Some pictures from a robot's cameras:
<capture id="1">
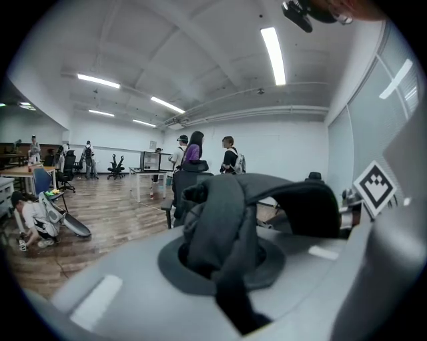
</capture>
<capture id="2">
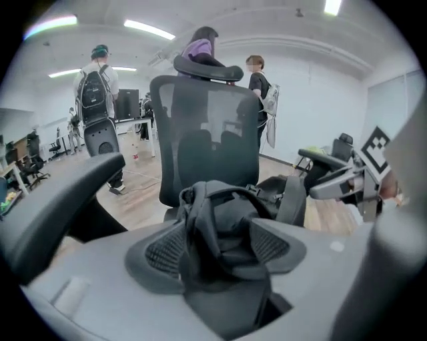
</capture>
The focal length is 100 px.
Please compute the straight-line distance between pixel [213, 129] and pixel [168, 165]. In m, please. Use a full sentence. The vector from pixel [213, 129] to pixel [168, 165] has a length of 0.2 m.
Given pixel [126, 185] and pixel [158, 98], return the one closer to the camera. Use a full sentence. In the depth comparison of pixel [126, 185] and pixel [158, 98], the closer one is pixel [158, 98].
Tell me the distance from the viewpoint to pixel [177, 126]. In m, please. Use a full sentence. The estimated depth of pixel [177, 126] from the camera is 0.4 m.
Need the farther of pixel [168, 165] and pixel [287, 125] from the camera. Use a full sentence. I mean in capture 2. Comparing pixel [168, 165] with pixel [287, 125], the object at greater depth is pixel [287, 125].
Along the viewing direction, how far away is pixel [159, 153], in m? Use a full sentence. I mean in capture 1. The image puts pixel [159, 153] at a depth of 2.5 m.
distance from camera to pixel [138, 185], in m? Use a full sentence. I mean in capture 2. From the look of it, pixel [138, 185] is 1.1 m from the camera.
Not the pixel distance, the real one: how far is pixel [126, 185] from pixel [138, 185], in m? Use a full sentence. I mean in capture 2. In the real scene, pixel [126, 185] and pixel [138, 185] are separated by 0.2 m, point to point.
